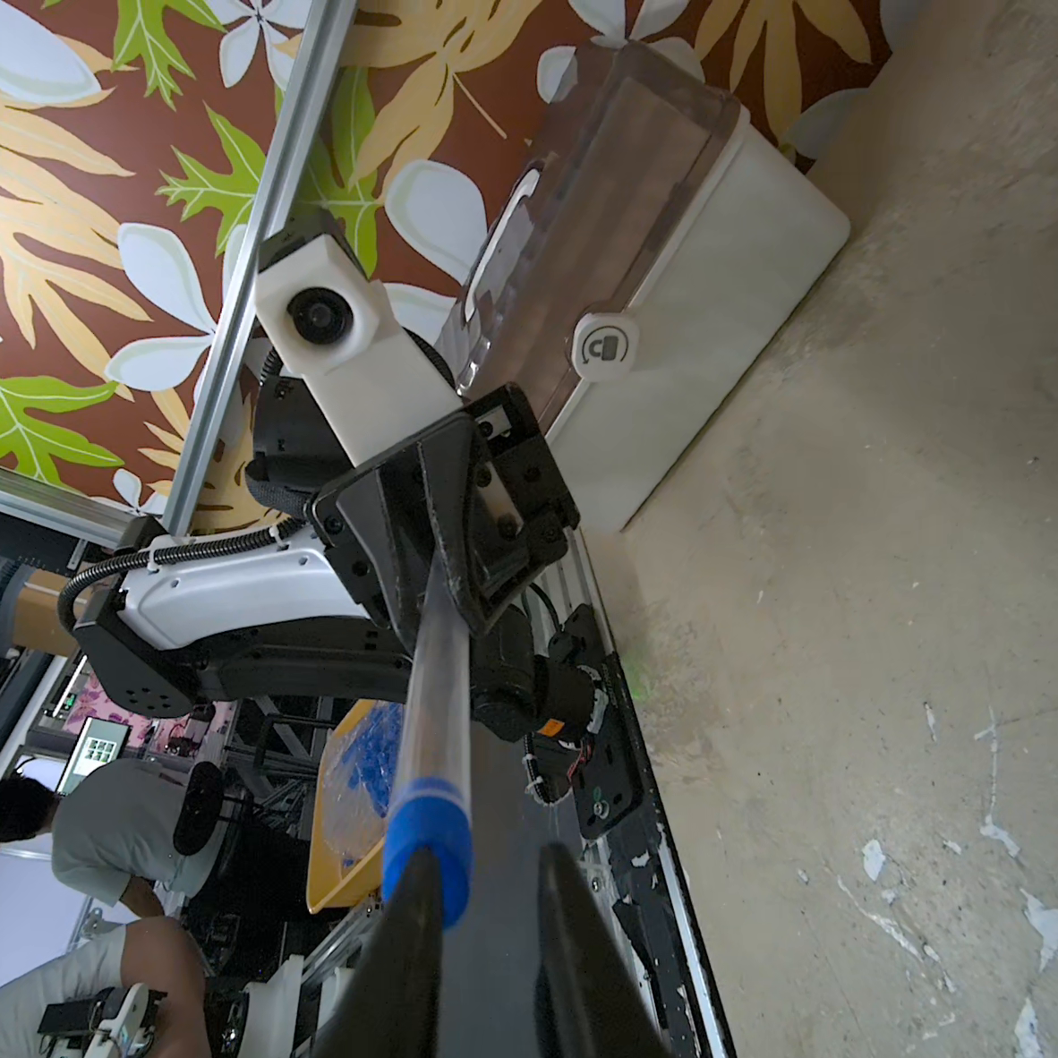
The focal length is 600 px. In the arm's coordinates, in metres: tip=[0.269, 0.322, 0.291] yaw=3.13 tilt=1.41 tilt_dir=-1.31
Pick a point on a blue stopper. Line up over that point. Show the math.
Blue stopper: at (426, 826)
Where the gripper would land: (489, 878)
Error right in the image ~ 0.001 m
Error up in the image ~ 0.005 m
Image right, in the arm's axes = (cos(yaw), sin(yaw)) = (cos(3.13), sin(3.13)) = (-1.000, 0.012)
Image up, in the arm's axes = (-sin(yaw), cos(yaw)) = (-0.012, -1.000)
Move = error right * image right + error up * image up = 0.001 * (-1.000, 0.012) + 0.005 * (-0.012, -1.000) = (-0.001, -0.005) m
New position = tip + move = (0.269, 0.322) + (-0.001, -0.005) = (0.268, 0.317) m
Distance to move = sqrt((-0.001)**2 + (-0.005)**2) = 0.005 m
Lined up before moving (within 0.02 m)? 0.005 < 0.02, so yes
